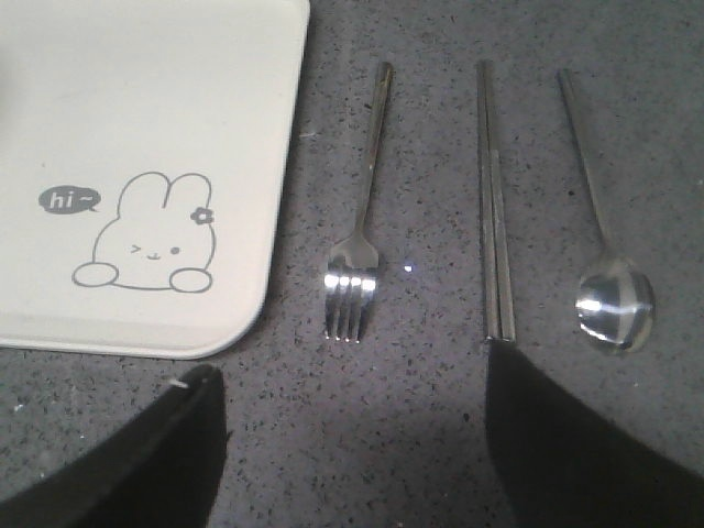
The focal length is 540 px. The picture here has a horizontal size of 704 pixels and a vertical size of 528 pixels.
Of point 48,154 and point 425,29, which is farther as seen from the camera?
point 425,29

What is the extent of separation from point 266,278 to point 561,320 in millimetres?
141

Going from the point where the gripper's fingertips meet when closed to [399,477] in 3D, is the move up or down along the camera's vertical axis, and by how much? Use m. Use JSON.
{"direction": "down", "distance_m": 0.061}

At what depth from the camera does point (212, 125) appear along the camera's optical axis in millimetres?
313

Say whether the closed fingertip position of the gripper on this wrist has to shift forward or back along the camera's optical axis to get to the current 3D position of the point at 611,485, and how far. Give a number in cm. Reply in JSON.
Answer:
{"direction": "back", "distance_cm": 4.8}

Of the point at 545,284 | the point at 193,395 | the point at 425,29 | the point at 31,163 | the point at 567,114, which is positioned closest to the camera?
the point at 193,395

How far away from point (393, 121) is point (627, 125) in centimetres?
13.6

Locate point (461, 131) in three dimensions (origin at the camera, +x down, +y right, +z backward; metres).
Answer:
(-0.070, 0.066, -0.315)

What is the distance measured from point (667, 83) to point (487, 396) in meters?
0.305

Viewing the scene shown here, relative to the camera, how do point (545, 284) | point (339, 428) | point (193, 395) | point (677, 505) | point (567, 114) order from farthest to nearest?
point (567, 114), point (545, 284), point (339, 428), point (193, 395), point (677, 505)

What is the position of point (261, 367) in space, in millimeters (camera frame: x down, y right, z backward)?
(53, -40, -246)

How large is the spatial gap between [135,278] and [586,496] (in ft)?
0.771

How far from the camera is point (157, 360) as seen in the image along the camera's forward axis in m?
0.248

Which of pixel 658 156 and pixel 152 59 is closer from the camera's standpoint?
pixel 658 156

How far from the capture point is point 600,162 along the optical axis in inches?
12.00

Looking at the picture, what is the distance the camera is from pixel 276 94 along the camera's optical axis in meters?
0.325

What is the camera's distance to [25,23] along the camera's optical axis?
353mm

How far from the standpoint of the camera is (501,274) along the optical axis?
268 millimetres

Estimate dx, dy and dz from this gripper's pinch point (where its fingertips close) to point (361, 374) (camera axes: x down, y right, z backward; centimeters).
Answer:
(2.4, 0.3, -12.8)

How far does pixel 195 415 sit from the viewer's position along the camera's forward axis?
0.096 m

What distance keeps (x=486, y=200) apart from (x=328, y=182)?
0.086m

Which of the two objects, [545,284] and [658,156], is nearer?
[545,284]

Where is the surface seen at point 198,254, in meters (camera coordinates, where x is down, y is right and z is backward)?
(0.002, -0.075, -0.272)

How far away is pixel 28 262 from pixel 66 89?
117 mm

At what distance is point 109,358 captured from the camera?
9.77 inches

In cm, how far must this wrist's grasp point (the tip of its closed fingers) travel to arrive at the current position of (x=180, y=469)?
4.1

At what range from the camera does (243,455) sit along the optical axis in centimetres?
22.8
